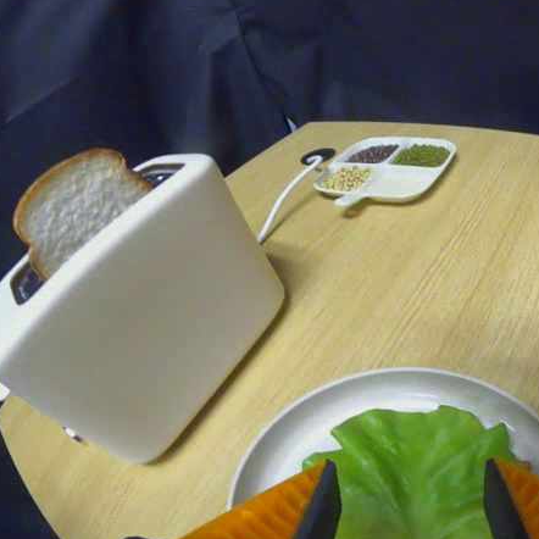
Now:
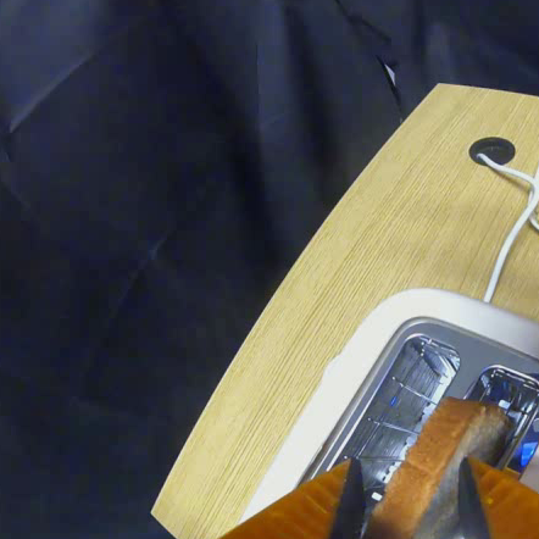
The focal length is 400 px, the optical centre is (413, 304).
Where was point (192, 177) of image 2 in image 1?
hidden
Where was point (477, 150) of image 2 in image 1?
[308, 156]
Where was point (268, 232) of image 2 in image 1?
hidden
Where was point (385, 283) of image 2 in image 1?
hidden
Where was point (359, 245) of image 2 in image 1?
hidden
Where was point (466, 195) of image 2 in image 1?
[284, 183]
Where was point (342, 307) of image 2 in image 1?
hidden
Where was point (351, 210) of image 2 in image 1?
hidden
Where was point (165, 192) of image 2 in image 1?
hidden
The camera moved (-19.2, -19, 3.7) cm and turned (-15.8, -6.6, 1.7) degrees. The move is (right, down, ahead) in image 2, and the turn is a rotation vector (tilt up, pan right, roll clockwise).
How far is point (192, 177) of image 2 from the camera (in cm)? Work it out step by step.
Match in image 1: hidden, so can't triangulate
Depth by eye ≈ 63.9 cm
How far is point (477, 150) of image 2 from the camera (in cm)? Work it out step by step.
Match in image 1: (308, 156)
Lens distortion: too large to triangulate
Depth by eye ≈ 45.9 cm
